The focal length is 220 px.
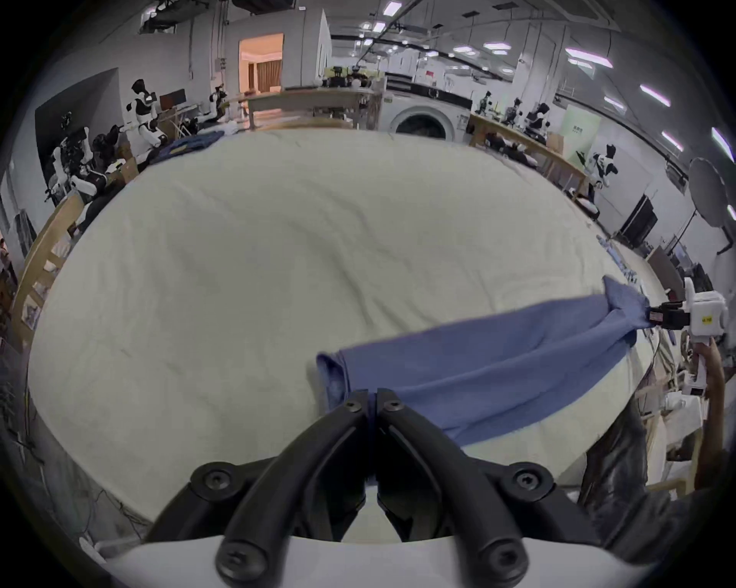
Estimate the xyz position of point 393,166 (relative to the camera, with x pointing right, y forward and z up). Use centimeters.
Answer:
(5.9, 46.0, 30.5)

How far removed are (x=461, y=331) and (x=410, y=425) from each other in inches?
5.45

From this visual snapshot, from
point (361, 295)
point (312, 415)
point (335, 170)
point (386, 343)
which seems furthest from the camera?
point (335, 170)

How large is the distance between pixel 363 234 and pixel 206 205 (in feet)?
0.925

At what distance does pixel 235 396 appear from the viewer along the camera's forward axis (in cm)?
14.4

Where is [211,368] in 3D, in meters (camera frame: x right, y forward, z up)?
(-0.138, 0.152, -0.065)

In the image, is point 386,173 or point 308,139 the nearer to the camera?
point 386,173

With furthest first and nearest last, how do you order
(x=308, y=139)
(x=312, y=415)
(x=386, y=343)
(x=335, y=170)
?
(x=308, y=139) > (x=335, y=170) > (x=386, y=343) > (x=312, y=415)

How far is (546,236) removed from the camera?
1.260 feet

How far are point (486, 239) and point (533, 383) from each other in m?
0.245

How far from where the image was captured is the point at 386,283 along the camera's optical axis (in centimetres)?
23.4

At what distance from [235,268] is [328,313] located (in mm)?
124

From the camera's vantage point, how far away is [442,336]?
0.191m

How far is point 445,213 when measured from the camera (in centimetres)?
34.8

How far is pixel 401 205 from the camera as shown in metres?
0.342

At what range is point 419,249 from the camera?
27.7 cm

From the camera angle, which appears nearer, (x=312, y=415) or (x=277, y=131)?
(x=312, y=415)

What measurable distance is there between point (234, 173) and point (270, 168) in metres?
0.085

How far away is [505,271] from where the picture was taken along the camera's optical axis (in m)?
0.278

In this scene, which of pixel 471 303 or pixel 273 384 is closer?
pixel 273 384

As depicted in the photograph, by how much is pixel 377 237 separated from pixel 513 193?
0.522m

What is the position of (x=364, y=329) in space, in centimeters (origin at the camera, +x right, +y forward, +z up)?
(-0.4, 19.8, -3.2)

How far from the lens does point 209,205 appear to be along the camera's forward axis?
0.946ft
